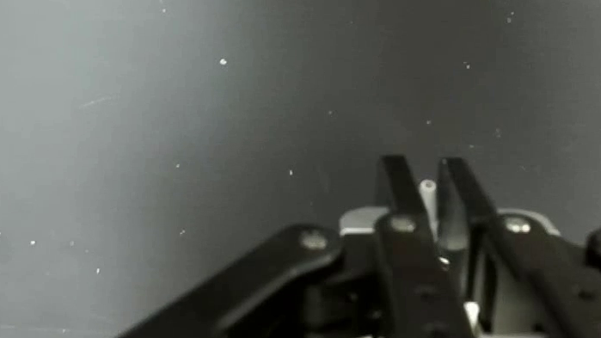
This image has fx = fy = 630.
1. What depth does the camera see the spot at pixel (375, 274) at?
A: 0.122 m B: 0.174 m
A
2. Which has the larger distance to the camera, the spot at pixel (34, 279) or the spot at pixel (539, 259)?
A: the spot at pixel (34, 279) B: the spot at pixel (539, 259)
A
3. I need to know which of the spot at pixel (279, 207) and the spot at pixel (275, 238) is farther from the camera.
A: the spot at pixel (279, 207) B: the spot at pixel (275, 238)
A
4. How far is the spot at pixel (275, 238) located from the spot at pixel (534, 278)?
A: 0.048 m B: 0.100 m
A
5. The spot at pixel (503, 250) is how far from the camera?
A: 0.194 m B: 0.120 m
B
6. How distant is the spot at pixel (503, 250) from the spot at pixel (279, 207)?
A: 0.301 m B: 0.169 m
B
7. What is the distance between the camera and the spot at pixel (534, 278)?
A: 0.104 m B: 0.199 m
A
